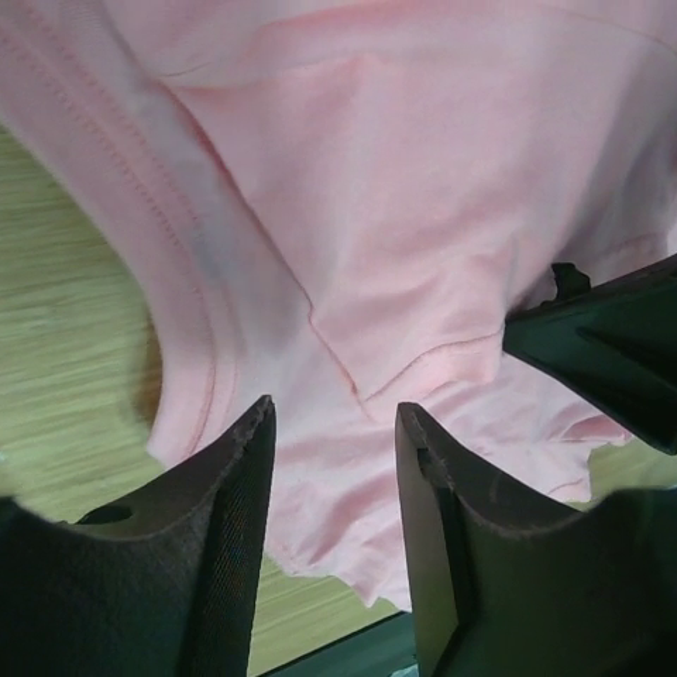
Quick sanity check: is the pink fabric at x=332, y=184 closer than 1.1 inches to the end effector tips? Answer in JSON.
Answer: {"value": false}
